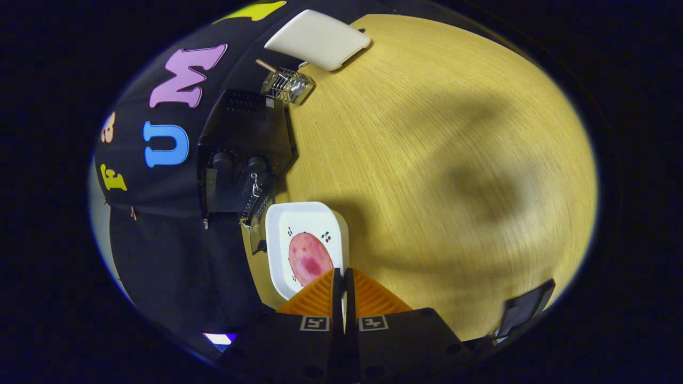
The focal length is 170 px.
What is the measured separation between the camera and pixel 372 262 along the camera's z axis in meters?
0.20

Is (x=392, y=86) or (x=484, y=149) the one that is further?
(x=392, y=86)

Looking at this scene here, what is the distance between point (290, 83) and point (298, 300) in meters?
0.43

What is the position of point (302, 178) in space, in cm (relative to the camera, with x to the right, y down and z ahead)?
(-8.1, -4.4, 31.6)

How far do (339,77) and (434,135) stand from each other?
0.23m

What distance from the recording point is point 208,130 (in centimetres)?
20.6

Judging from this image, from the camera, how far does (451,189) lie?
13.4cm

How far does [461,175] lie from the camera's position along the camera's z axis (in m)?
0.13

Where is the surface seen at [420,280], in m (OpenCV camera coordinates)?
(0.079, 0.100, 0.155)

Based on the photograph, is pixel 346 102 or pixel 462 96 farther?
pixel 346 102

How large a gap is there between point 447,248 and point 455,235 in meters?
0.02

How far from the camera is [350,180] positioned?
0.743 ft

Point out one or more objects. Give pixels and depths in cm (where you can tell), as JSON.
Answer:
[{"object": "wooden table", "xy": [437, 159], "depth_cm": 14.2}, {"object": "glass panel", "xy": [257, 235]}, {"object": "white board", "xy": [317, 38]}, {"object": "black toaster oven", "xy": [245, 134], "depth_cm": 25.4}, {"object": "white square dish", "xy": [277, 250], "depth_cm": 24.1}, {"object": "wooden handle", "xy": [265, 65]}]

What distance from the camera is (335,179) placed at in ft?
0.81

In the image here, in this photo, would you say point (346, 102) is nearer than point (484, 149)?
No

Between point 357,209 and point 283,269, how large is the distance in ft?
0.51

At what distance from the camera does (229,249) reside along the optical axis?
0.83m

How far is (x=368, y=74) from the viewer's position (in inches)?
7.54
